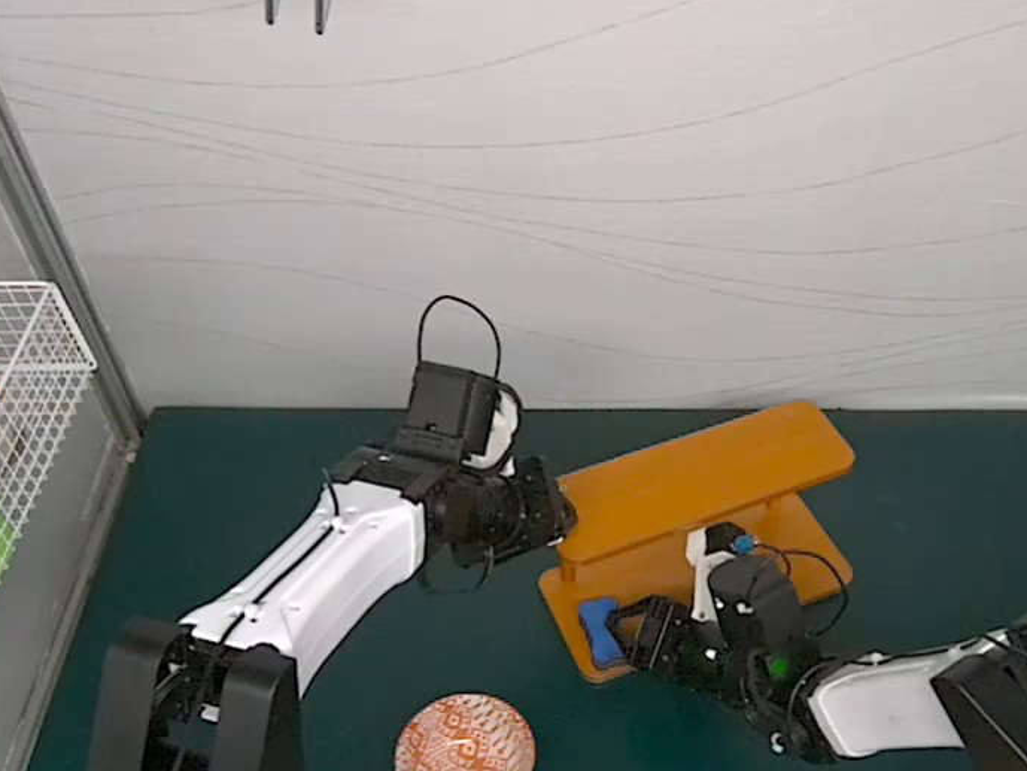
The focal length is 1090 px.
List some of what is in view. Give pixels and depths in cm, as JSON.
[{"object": "orange geometric pattern bowl", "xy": [461, 755], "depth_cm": 95.9}]
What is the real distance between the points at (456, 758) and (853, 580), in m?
0.425
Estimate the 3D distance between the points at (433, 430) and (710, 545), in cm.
30.3
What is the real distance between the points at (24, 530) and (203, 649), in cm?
26.3
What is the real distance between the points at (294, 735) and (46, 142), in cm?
73.3
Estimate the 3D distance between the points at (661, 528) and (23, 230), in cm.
67.0
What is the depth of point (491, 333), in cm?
85.6
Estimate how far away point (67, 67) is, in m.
0.944
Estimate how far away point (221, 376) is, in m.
1.230
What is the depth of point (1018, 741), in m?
0.575
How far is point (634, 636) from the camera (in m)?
0.943
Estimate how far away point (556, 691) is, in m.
1.027
